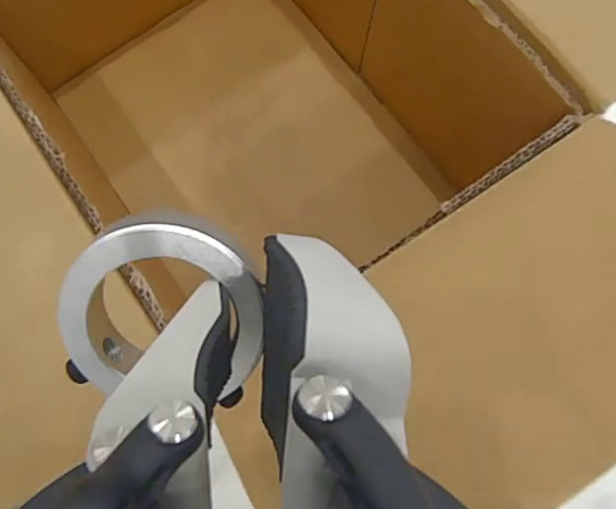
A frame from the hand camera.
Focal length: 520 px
The spot at x=602, y=34 appears at a camera distance of 10.3 in.
Seen from the camera, the spot at x=513, y=458 lies at a depth of 6.5 in.
Straight-line distance, the spot at x=258, y=245 to the spot at x=602, y=34: 9.9 in.
